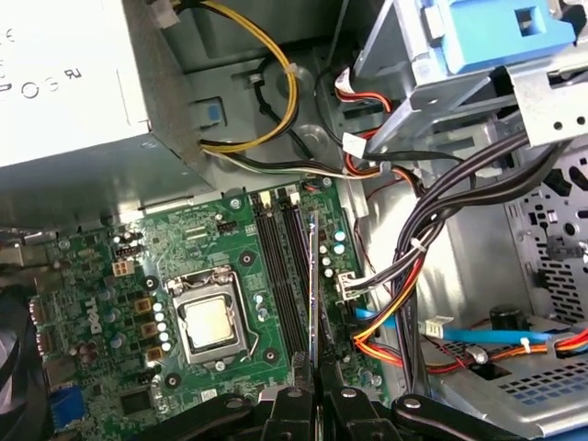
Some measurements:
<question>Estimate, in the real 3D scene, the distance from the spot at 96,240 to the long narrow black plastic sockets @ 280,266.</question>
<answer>5.5 inches</answer>
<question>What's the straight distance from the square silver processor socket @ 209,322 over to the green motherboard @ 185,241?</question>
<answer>2.5 inches</answer>
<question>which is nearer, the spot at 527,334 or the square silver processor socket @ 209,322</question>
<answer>the spot at 527,334</answer>
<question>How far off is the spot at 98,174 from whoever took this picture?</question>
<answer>6.9 inches</answer>
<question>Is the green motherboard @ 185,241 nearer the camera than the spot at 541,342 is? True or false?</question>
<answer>false</answer>
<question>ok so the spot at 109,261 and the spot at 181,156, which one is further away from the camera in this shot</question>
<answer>the spot at 109,261</answer>
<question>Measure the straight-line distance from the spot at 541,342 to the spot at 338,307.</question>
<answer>5.1 inches</answer>
